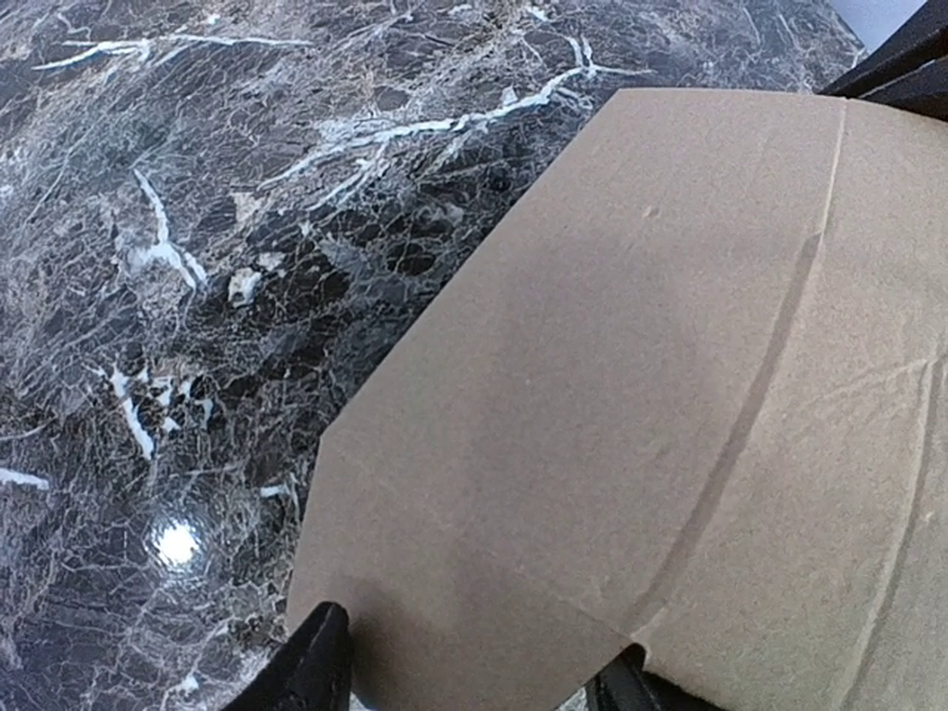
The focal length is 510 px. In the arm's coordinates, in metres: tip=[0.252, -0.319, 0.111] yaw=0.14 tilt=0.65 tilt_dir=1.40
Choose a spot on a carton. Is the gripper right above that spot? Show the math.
Carton: at (656, 430)
Going straight down, the gripper lands at: (473, 626)
Error right in the image ≈ 0.033 m
Error up in the image ≈ 0.039 m
Image right, in the arm's axes = (cos(yaw), sin(yaw)) = (cos(0.14), sin(0.14)) = (0.990, 0.140)
Image up, in the arm's axes = (-sin(yaw), cos(yaw)) = (-0.140, 0.990)
Move = error right × image right + error up × image up = 0.033 × (0.990, 0.140) + 0.039 × (-0.140, 0.990) = (0.027, 0.043) m
Target = tip + move = (0.252, -0.319) + (0.027, 0.043) = (0.279, -0.276) m
Length of the move = √(0.027² + 0.043²) = 0.051 m
Lined up (within 0.02 m)? 0.051 ≥ 0.02, so no
